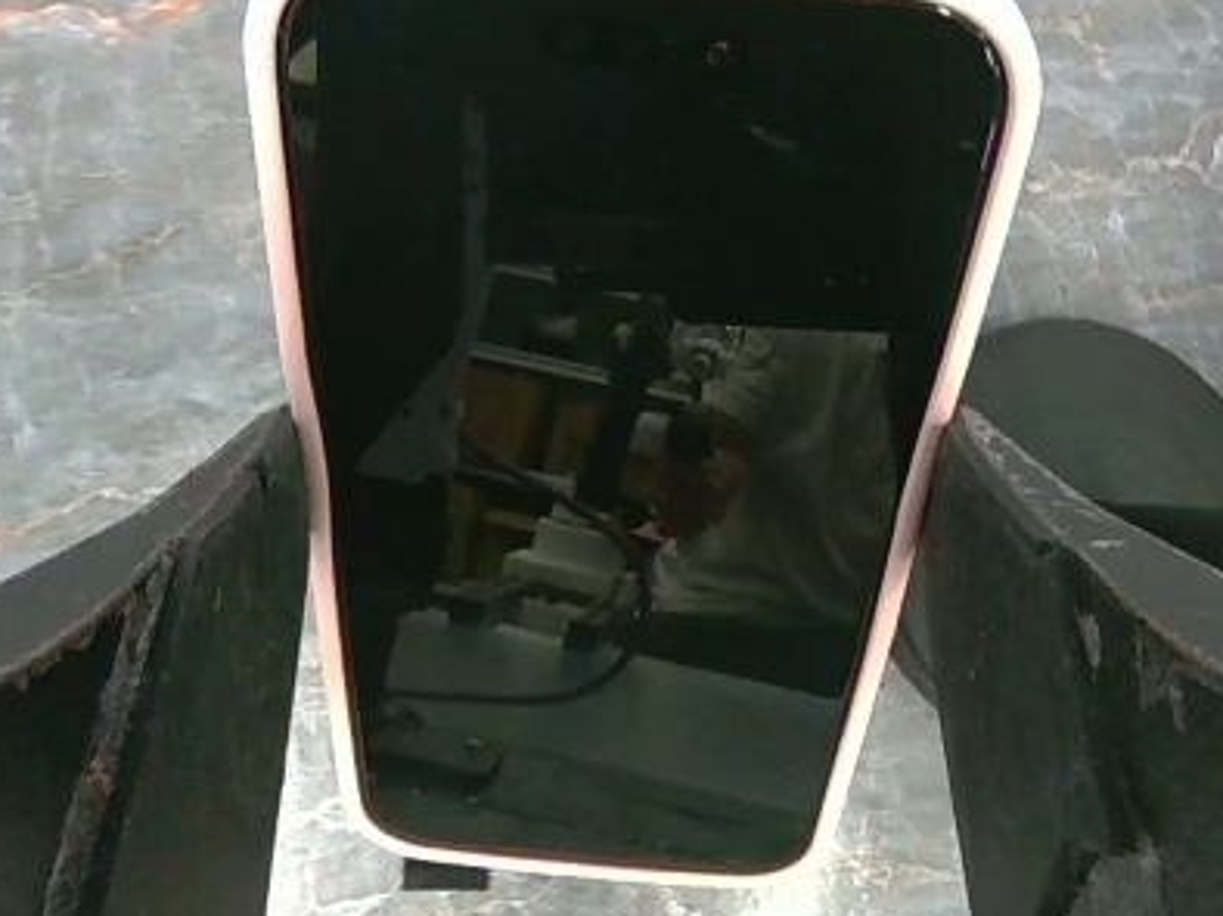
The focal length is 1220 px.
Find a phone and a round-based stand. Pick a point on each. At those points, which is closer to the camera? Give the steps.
Phone: pixel (637, 194), depth ≈ 12.3 cm
Round-based stand: pixel (1084, 395), depth ≈ 31.2 cm
Comparison: 12.3 < 31.2
Closer to the camera: phone
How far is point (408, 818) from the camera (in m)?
0.180
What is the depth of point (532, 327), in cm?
13.3
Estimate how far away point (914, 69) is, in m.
0.113
